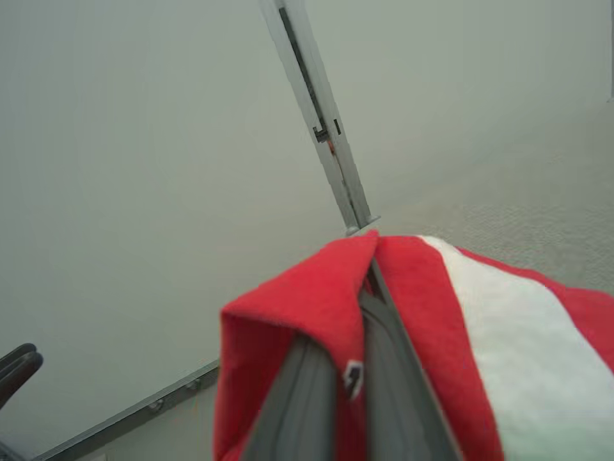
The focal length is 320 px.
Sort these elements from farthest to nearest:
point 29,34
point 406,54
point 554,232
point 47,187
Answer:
1. point 406,54
2. point 47,187
3. point 29,34
4. point 554,232

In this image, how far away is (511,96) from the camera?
76.9 centimetres

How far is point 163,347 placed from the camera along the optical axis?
2.552 ft

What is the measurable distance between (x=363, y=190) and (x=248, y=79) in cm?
35.5

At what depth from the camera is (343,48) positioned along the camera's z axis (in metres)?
0.654

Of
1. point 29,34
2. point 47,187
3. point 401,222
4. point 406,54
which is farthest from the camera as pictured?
point 406,54

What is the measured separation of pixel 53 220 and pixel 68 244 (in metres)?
0.053

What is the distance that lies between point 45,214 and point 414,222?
681 mm

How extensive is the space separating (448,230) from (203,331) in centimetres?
63.9

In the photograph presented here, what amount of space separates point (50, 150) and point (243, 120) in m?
0.346

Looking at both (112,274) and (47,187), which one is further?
(112,274)

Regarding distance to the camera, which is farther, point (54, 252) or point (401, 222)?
point (54, 252)

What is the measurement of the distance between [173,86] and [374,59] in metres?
0.418

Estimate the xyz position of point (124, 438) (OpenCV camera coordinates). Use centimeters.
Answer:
(-44.5, 51.0, 79.2)

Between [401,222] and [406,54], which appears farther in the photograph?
[406,54]

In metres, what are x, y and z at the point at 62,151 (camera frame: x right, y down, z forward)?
(-0.441, -0.143, 0.598)

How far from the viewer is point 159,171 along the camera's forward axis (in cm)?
65.4

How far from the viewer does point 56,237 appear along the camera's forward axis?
650 mm

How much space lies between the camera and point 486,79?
740 millimetres

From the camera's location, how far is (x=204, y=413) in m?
0.754

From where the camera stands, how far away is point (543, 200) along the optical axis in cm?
35.2

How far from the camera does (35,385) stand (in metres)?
0.733

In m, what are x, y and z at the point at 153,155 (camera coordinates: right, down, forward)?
(-0.298, -0.148, 0.641)
